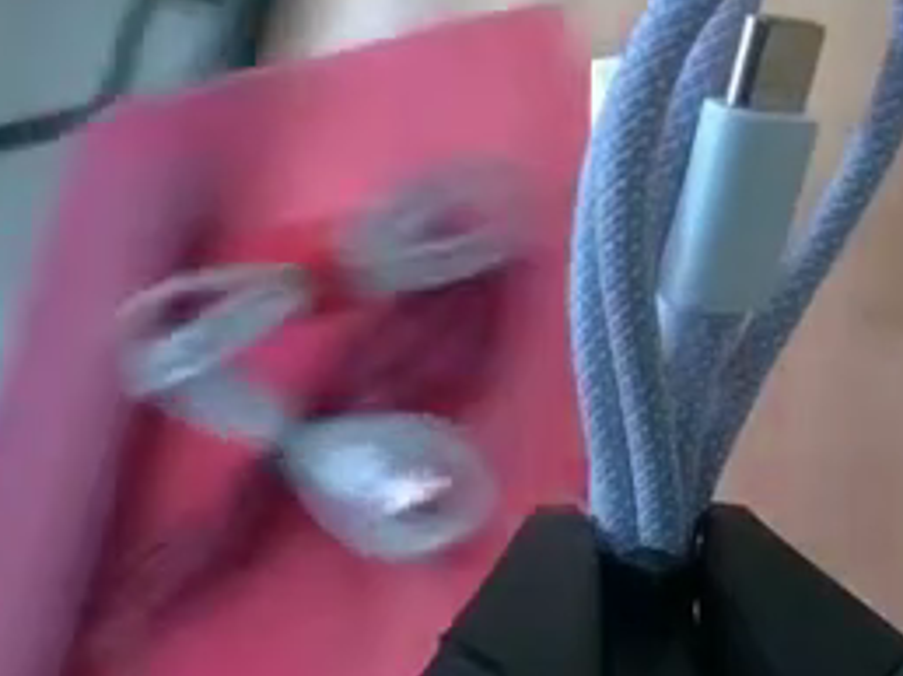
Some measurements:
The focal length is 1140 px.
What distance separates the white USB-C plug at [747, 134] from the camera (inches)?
3.7in
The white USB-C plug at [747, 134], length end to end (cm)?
2.6cm
